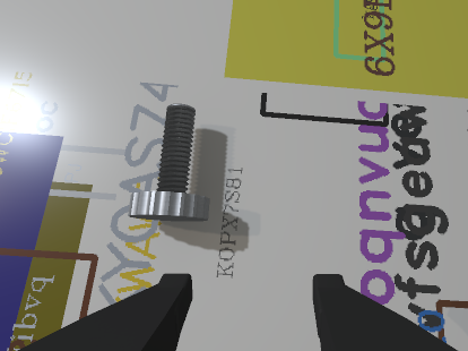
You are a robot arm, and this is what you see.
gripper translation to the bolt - 44 mm left / 12 mm up / 70 mm forward
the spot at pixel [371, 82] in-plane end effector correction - 68 mm right / 54 mm up
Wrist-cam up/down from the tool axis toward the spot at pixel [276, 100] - Up
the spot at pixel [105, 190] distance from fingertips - 123 mm
